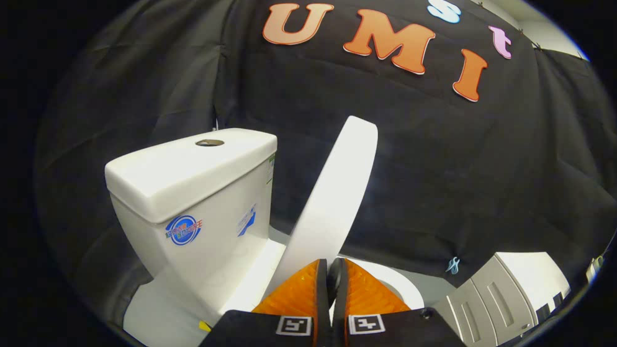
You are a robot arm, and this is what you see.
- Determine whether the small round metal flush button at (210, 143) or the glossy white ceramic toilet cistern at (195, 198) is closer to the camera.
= glossy white ceramic toilet cistern
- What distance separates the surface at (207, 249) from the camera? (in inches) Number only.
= 10.4
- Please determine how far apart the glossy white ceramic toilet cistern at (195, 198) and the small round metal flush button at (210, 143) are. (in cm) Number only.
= 14.4
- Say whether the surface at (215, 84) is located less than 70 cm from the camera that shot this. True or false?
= false
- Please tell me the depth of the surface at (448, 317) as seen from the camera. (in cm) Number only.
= 47.4
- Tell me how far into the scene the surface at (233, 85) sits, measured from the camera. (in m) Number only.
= 1.068
